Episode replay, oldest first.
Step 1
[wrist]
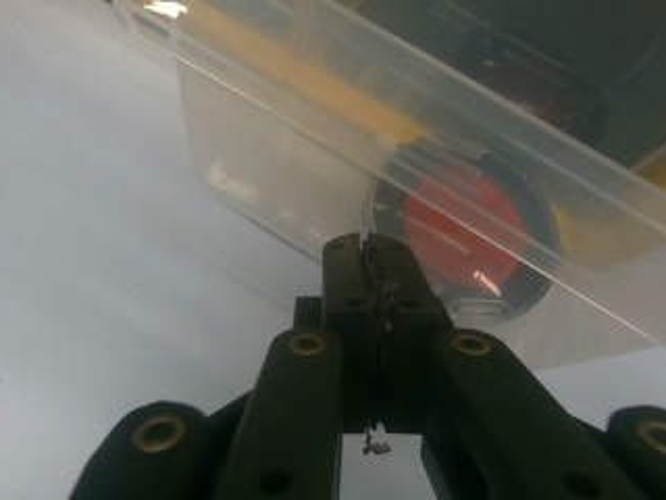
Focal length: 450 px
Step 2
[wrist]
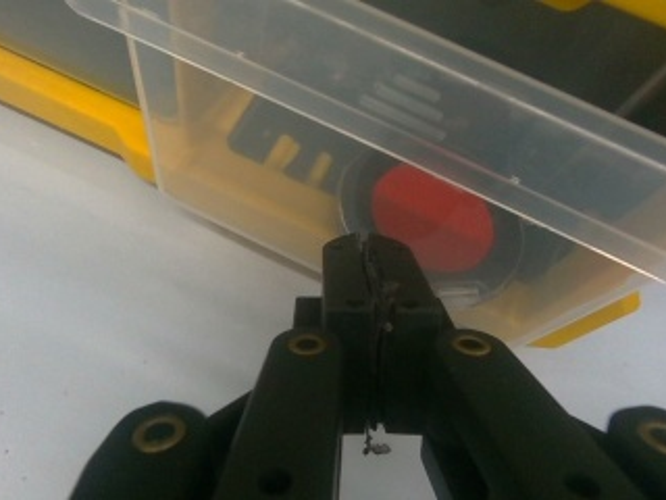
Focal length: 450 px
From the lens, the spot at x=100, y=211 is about 15.5 cm away.
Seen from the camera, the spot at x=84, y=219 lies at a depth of 15.2 cm.
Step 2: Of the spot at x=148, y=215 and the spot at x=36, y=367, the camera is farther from the spot at x=148, y=215.
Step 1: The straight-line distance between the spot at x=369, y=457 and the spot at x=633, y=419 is 9.2 cm.
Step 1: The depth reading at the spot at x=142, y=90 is 17.6 cm.
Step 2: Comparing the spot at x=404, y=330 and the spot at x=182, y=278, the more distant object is the spot at x=182, y=278.
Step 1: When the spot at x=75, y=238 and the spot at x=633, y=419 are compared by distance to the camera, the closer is the spot at x=633, y=419.
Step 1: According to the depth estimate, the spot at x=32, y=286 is 14.0 cm from the camera.
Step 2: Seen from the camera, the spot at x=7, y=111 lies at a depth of 16.6 cm.
